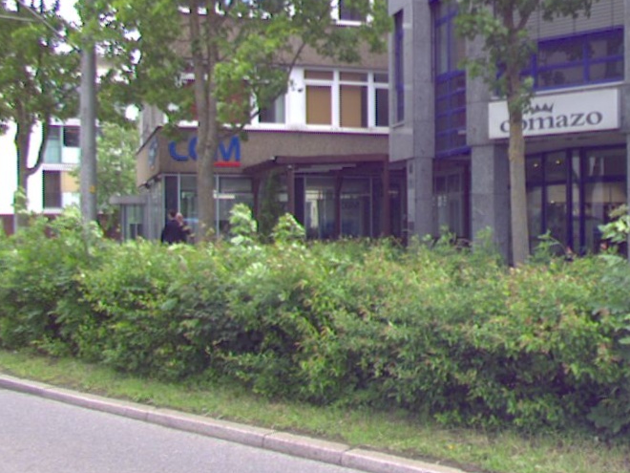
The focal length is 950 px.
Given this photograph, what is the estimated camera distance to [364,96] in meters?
34.8

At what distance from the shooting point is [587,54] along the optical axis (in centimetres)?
1725

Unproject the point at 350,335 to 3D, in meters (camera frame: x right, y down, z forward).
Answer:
(0.29, 0.73, 7.27)

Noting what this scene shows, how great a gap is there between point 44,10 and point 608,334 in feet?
69.2

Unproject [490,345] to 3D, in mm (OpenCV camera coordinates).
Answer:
(1186, 721, 6363)

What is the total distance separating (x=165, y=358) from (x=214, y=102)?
1039 cm

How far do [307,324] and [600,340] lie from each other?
2730 mm

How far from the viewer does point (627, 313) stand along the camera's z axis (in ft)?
18.8

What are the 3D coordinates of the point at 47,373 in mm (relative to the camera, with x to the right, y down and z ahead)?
(-2728, 1377, 10605)

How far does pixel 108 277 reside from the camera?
31.9ft

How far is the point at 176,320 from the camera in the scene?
9.26 meters

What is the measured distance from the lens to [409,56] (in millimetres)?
22970

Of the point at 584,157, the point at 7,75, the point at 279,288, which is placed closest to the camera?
the point at 279,288

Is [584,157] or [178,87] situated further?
[178,87]

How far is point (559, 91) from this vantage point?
58.0 ft

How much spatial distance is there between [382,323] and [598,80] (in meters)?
11.2

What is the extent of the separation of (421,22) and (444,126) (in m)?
2.54

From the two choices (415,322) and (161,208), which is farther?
(161,208)

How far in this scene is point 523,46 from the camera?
505 inches

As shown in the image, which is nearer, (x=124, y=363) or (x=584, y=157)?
(x=124, y=363)

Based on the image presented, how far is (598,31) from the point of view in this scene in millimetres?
16910

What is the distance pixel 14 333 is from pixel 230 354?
3.86 m

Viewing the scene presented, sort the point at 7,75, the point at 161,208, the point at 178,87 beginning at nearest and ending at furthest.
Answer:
the point at 178,87
the point at 7,75
the point at 161,208
